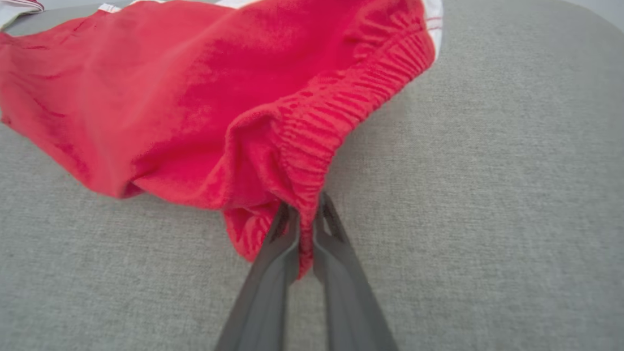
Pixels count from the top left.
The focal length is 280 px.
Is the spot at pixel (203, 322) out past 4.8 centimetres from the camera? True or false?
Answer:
True.
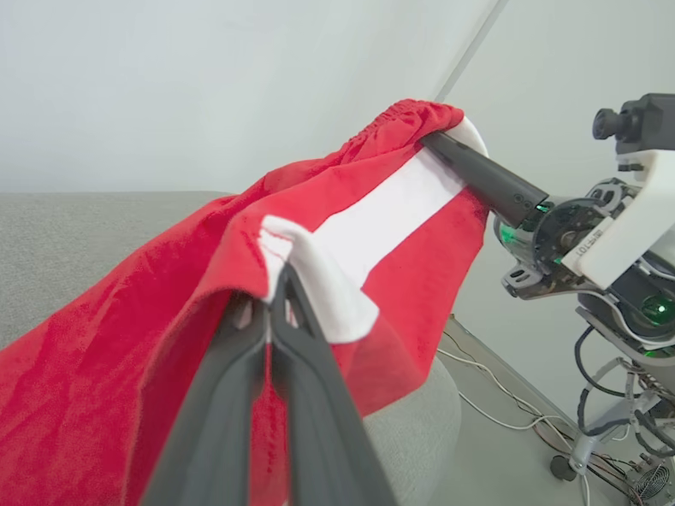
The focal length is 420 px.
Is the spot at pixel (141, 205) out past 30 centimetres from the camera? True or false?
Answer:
True.
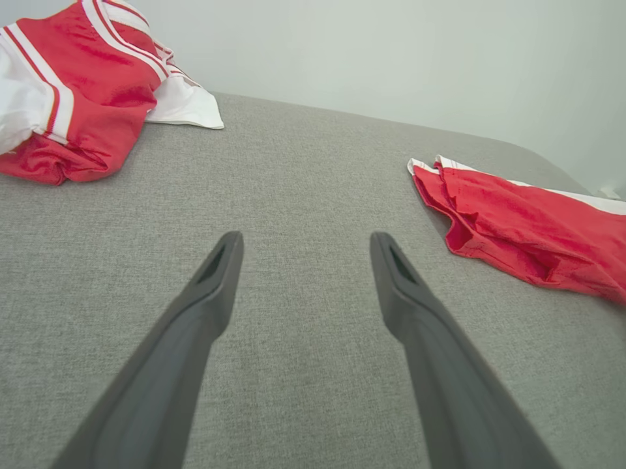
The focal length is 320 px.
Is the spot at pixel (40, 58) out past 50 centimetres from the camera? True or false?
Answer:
False.
